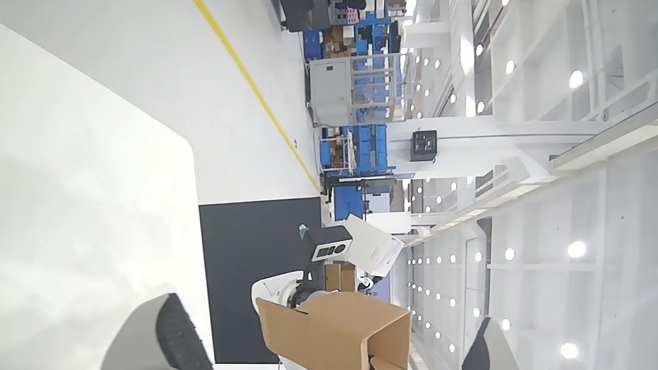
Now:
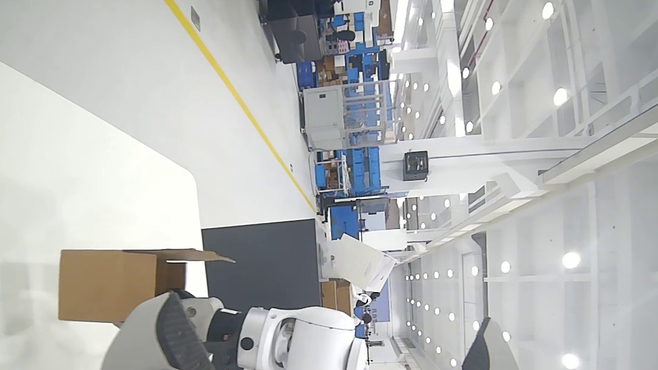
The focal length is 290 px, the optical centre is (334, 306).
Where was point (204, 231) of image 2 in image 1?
[202, 207]
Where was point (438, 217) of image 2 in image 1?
[444, 201]
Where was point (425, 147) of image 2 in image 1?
[434, 127]
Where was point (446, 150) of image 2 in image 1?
[456, 131]
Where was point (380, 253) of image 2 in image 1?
[388, 236]
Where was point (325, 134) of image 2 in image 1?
[332, 109]
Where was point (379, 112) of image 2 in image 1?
[388, 88]
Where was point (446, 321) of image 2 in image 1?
[446, 307]
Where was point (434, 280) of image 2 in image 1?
[437, 265]
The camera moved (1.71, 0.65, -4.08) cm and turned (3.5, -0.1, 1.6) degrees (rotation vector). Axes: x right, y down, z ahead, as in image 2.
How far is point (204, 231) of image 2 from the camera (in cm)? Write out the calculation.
Same point in image 1: (202, 207)
Lens distortion: small
Corrected for the turn = (202, 207) rotated by (-3.5, 0.1, -1.6) degrees = (203, 230)
Disparity in x = 203 - 204 = -1 px, too small to triangulate
Depth: about 132.5 cm
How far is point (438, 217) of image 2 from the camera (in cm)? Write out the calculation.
Same point in image 1: (444, 201)
Lens distortion: small
Corrected for the turn = (444, 201) rotated by (-3.5, 0.1, -1.6) degrees = (440, 218)
Disparity in x = 440 - 438 = 2 px, too small to triangulate
Depth: about 720.8 cm
